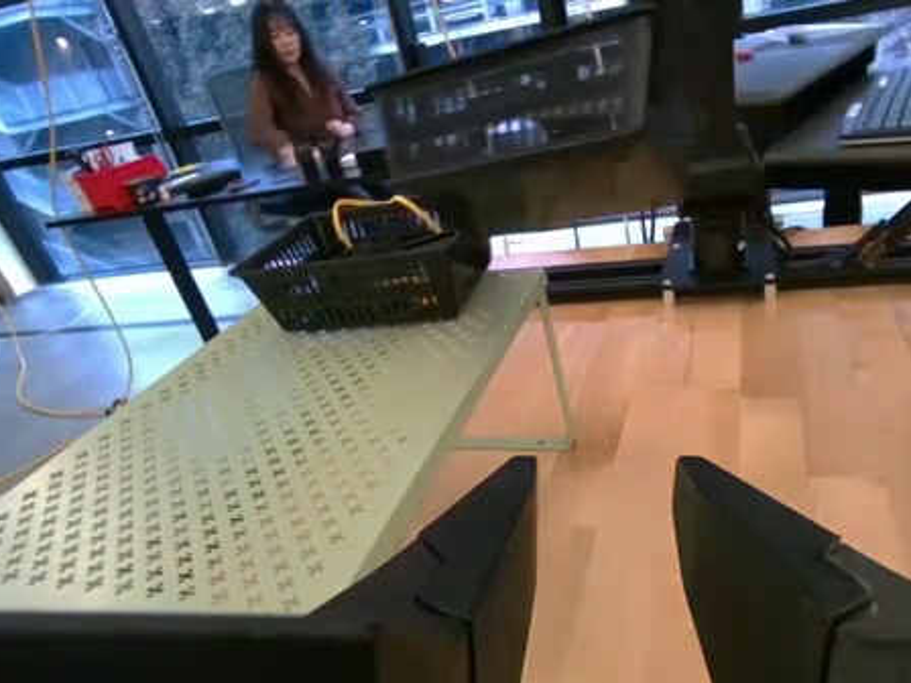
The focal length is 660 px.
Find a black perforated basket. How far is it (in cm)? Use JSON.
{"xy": [326, 287], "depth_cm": 41.5}
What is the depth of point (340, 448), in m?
0.316
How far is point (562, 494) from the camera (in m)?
0.490
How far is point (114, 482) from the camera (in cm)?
32.7
